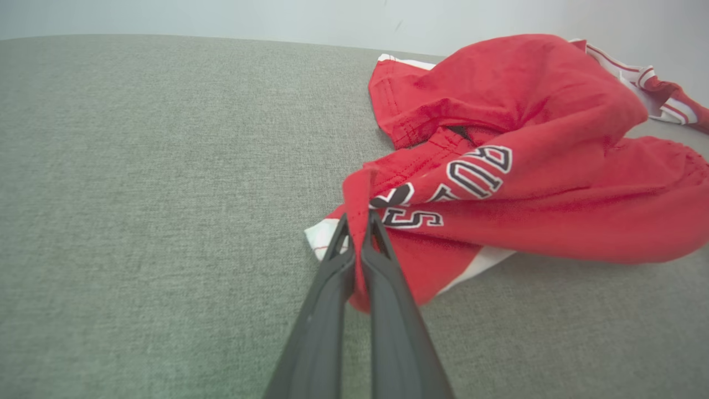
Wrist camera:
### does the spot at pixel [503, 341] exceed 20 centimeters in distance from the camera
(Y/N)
N

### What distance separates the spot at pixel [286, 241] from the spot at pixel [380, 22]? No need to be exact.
Approximately 53 centimeters

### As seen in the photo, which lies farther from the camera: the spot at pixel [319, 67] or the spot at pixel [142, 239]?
The spot at pixel [319, 67]

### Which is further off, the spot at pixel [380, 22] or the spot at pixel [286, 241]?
The spot at pixel [380, 22]

